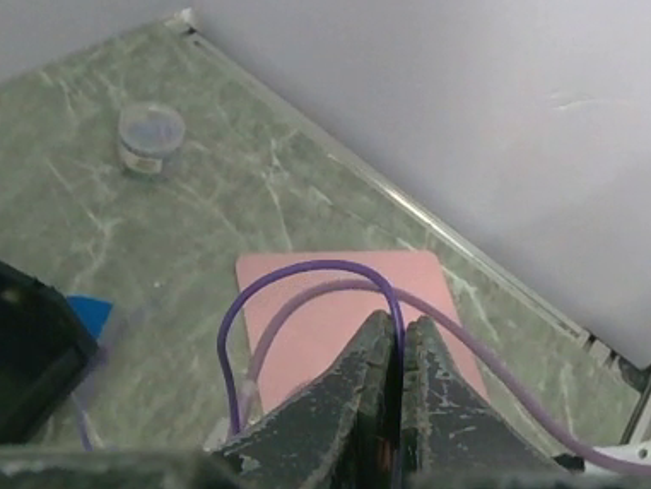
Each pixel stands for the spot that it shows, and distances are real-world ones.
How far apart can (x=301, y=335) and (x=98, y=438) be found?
0.191m

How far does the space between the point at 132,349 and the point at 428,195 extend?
394mm

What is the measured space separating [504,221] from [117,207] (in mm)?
411

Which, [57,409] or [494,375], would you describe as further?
[494,375]

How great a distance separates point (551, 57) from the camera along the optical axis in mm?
687

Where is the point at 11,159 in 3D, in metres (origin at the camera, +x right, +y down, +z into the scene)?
(-0.287, -0.079, 0.730)

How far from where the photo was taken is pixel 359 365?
0.363ft

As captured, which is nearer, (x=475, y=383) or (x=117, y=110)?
(x=475, y=383)

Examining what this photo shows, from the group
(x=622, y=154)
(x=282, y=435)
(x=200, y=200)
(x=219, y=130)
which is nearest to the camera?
(x=282, y=435)

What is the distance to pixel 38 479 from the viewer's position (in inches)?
1.41

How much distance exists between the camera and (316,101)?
903 mm

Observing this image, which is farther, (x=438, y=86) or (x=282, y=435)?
(x=438, y=86)

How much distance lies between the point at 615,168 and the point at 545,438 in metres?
0.276

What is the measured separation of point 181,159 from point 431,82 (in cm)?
27.3

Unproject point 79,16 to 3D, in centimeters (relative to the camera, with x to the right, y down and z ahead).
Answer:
(-25.2, -23.8, 80.7)

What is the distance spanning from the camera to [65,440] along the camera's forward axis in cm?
58.7

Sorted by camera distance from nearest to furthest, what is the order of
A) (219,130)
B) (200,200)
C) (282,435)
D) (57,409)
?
(282,435) < (57,409) < (200,200) < (219,130)

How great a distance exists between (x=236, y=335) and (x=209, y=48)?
0.392m

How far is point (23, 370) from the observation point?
2.000ft

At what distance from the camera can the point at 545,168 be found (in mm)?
756

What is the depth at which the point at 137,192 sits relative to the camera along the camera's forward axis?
2.449 feet

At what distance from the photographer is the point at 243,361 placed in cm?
66.3

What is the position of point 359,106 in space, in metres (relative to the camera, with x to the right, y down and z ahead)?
(0.043, -0.161, 0.867)
